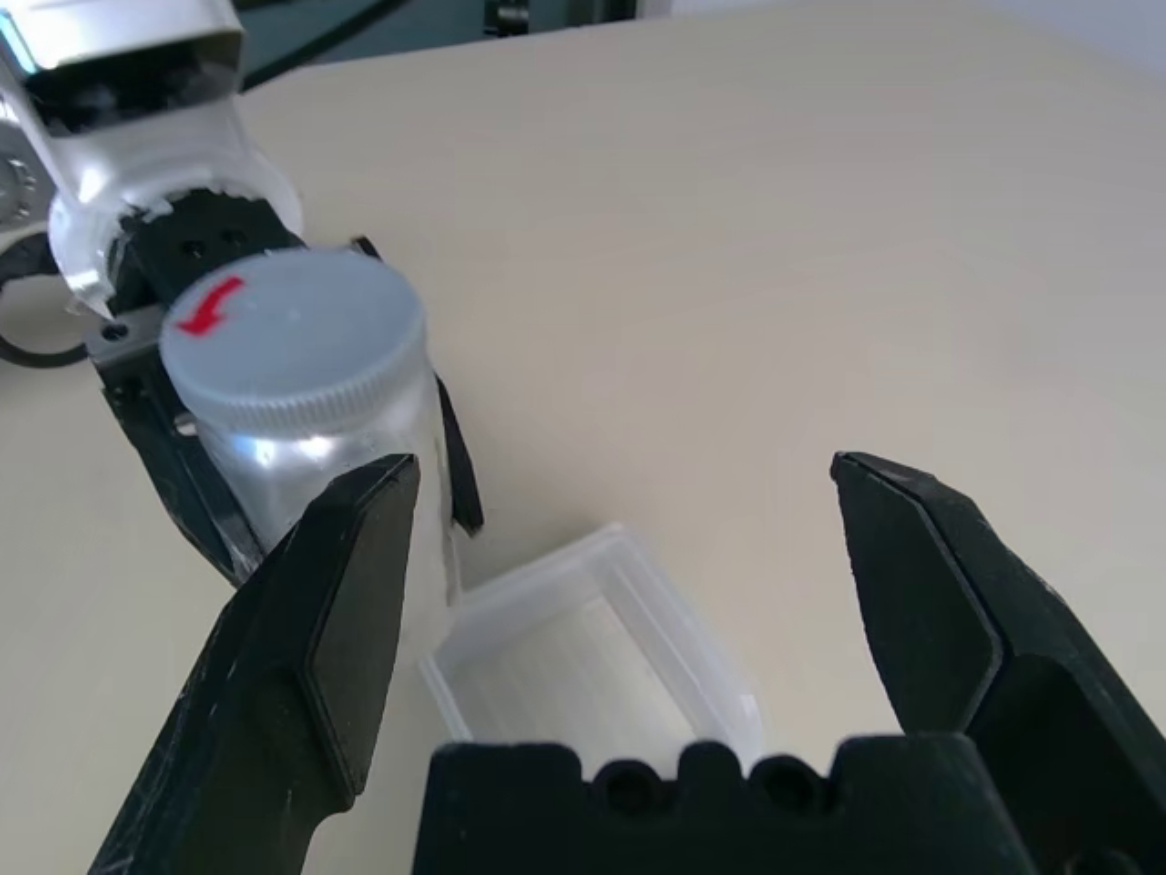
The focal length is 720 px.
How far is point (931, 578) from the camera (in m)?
0.091
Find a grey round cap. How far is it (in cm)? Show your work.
Location: (288, 341)
Endpoints: (161, 342), (423, 342)
Span in the image = 423 - 161 = 262 px
Actual span: about 4.8 cm
Distance = focal length * actual span / span in the image = 720 * 4.8 / 262 = 13.2 cm
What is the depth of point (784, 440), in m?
0.413
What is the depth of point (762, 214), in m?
0.586
